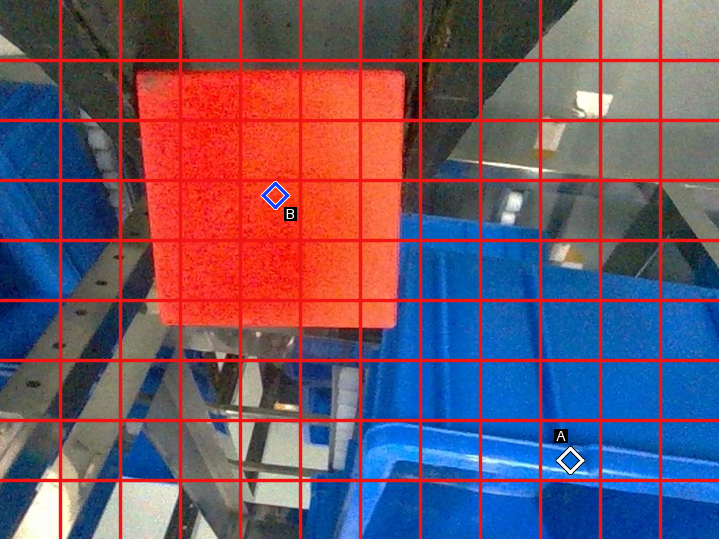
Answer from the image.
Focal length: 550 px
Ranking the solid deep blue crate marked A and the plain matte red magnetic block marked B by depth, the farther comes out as the solid deep blue crate.
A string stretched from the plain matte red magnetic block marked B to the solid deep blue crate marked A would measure 10 inches.
